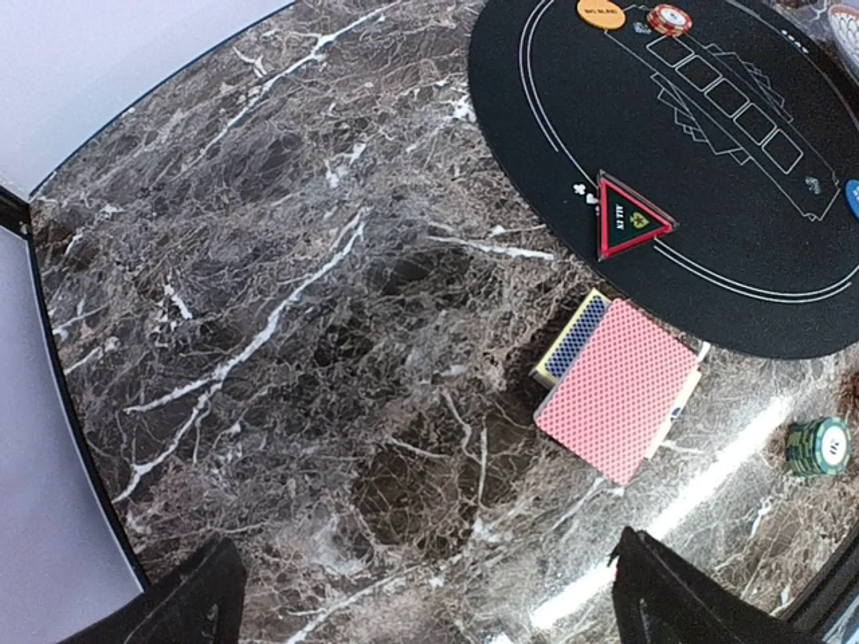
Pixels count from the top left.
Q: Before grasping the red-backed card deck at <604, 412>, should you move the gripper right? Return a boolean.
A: true
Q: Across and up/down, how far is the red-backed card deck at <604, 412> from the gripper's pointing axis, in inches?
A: right by 3.9 inches and down by 2.1 inches
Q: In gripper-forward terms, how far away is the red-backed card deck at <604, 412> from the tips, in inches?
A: 5.3 inches
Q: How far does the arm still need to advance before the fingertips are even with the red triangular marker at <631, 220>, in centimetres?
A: 23.5 centimetres
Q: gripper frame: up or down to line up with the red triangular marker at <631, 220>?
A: up
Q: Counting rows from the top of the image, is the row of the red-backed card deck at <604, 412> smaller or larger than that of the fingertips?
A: smaller
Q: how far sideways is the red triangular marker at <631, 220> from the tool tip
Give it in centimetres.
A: right by 14.5 centimetres
